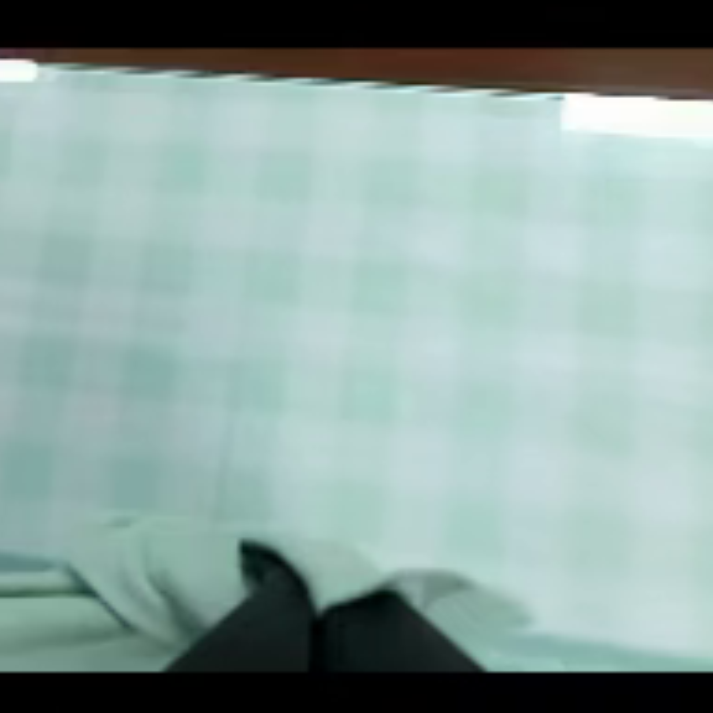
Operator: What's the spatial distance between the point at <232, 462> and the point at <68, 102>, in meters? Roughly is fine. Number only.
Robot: 0.33
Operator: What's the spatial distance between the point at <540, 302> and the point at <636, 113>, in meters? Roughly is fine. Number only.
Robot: 0.16
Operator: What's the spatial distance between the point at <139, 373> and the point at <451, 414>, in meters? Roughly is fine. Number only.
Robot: 0.23
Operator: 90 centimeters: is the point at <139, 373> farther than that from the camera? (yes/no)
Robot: No
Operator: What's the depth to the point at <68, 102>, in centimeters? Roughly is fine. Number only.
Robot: 68
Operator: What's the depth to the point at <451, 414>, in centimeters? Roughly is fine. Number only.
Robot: 59
